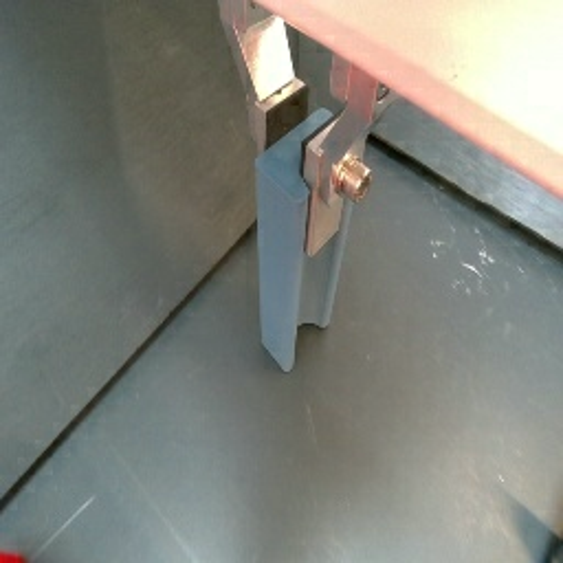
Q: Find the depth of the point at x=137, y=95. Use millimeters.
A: 190mm
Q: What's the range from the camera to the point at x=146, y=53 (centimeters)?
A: 19.2cm
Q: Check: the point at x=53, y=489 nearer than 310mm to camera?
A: Yes
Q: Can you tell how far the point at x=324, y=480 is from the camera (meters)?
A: 0.172m
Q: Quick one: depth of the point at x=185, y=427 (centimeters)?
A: 18.2cm
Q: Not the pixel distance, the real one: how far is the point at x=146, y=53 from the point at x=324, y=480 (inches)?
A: 7.8in
